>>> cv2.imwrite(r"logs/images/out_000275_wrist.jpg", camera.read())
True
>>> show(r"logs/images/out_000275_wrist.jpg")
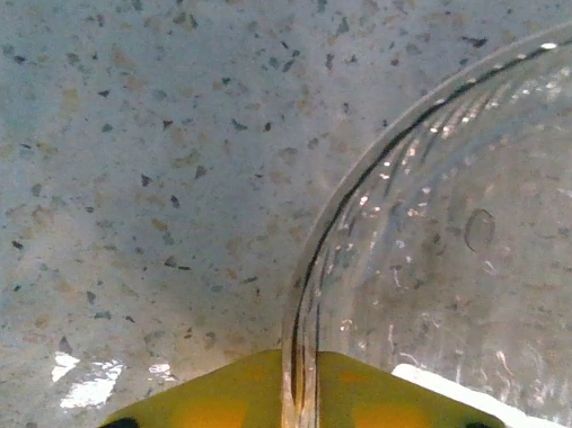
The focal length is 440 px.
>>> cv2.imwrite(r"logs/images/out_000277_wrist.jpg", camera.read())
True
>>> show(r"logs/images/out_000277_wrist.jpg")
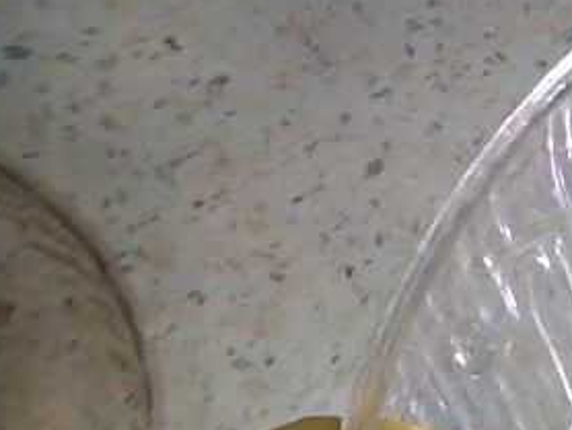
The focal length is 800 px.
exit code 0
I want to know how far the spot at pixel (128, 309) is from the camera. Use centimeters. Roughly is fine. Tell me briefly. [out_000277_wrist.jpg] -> 17 cm.
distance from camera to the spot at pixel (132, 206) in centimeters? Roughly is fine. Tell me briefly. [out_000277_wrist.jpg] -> Its depth is about 16 cm.
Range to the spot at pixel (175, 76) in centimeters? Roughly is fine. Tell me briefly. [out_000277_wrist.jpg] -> The depth is 16 cm.
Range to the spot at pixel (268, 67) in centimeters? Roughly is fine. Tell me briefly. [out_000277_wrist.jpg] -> Looks like 16 cm.
